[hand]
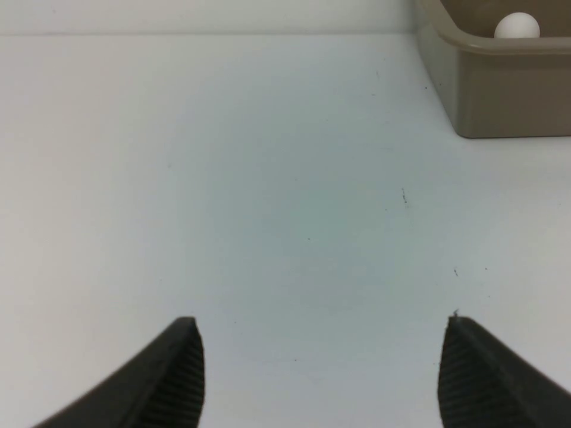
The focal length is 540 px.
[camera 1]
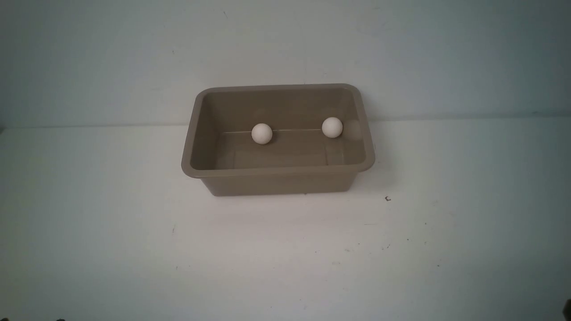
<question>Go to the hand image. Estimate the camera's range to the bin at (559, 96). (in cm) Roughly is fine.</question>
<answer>37 cm.</answer>
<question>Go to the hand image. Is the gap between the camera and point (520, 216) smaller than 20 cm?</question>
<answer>No.</answer>
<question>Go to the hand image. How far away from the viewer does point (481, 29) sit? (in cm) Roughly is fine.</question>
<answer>53 cm.</answer>
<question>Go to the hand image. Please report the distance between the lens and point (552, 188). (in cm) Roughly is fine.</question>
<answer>37 cm.</answer>
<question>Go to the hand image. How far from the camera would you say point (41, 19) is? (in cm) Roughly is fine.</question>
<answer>56 cm.</answer>
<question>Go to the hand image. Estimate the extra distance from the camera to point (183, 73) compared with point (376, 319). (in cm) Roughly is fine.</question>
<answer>21 cm.</answer>
